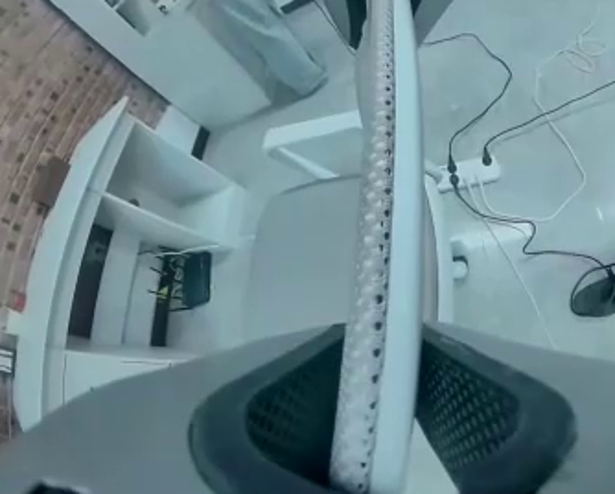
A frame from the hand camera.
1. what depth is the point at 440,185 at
84.0 cm
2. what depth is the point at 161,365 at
98.1 cm
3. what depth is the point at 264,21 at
107.4 cm
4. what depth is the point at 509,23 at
80.5 cm
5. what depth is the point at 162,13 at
124.3 cm
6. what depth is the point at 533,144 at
69.3 cm
